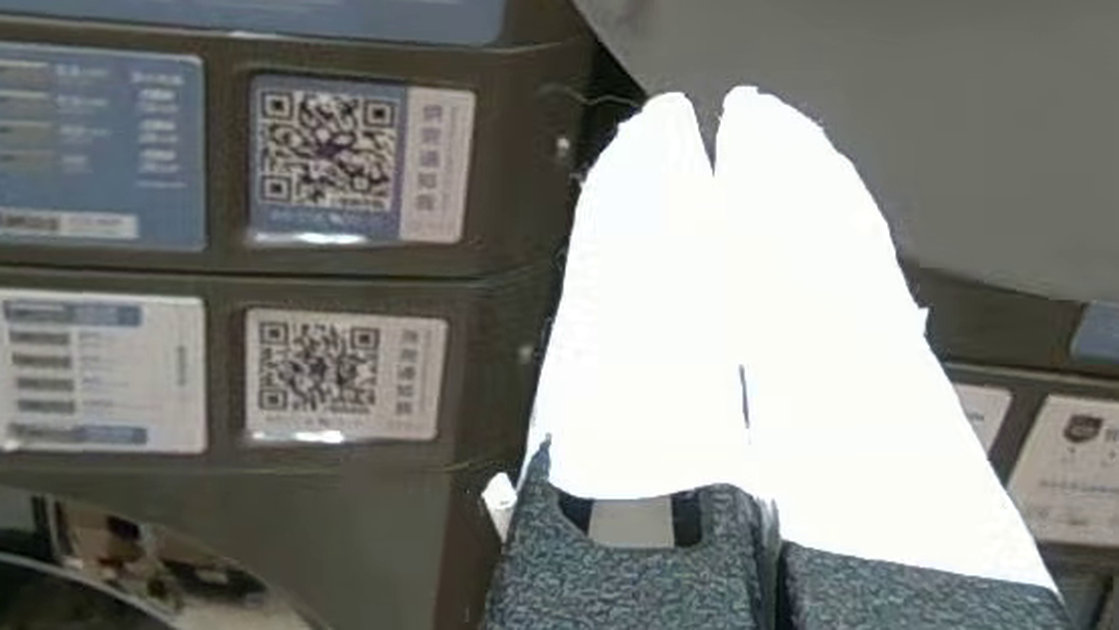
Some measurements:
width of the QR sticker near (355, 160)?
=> About 10.0 cm across.
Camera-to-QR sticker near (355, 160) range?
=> Its depth is about 60.8 cm.
